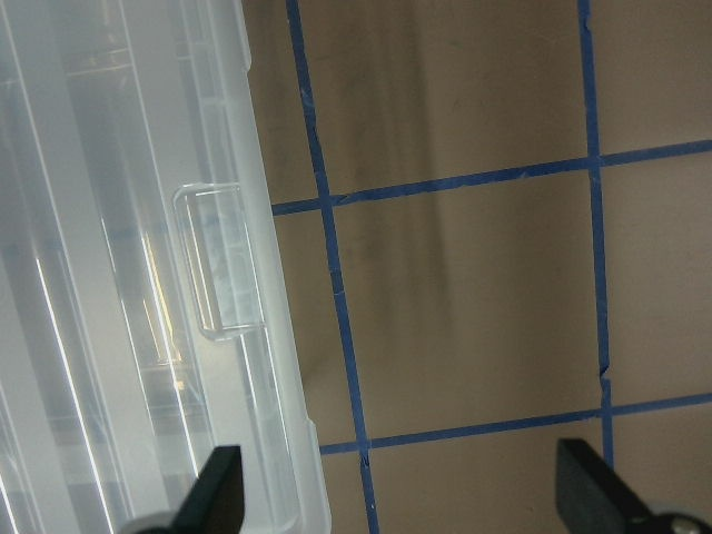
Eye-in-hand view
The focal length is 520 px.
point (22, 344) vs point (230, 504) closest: Point (230, 504).
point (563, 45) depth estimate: 43.1 cm.
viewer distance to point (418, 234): 46.3 cm.
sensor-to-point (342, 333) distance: 48.2 cm.
